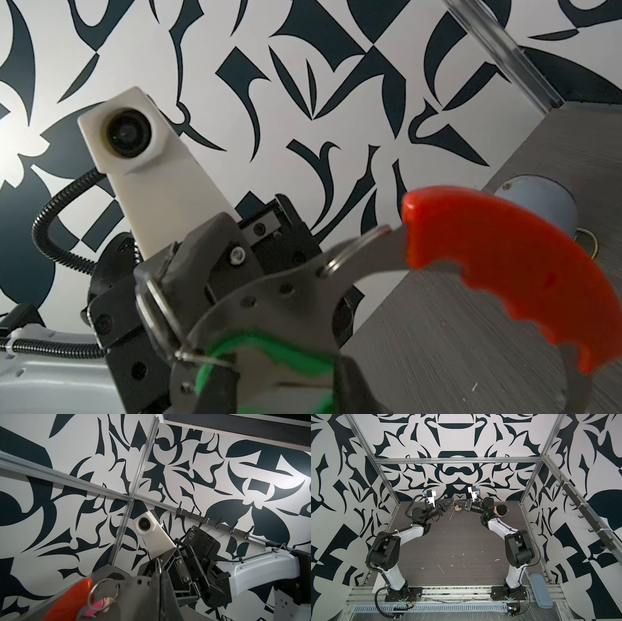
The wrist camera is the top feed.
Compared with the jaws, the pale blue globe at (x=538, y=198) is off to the right.
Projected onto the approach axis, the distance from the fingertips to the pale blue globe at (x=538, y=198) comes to 30.3 cm.
